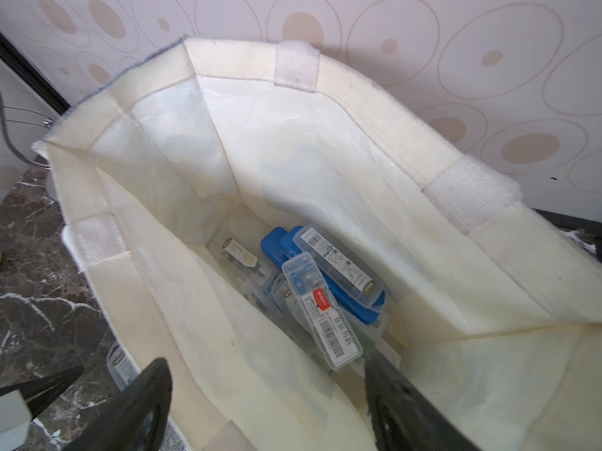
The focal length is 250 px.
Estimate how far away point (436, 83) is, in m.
0.328
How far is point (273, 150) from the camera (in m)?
0.290
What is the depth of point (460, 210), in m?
0.157
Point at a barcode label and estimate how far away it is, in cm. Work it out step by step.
Pixel: (362, 280)
Edge pixels: (305, 232), (372, 290)
Span in pixels = √((372 - 305)² + (290 - 232)²) = 89 px
Real span ≈ 11.0 cm
Distance from the camera = focal length × real span / span in pixels = 250 × 11.0 / 89 = 30.9 cm
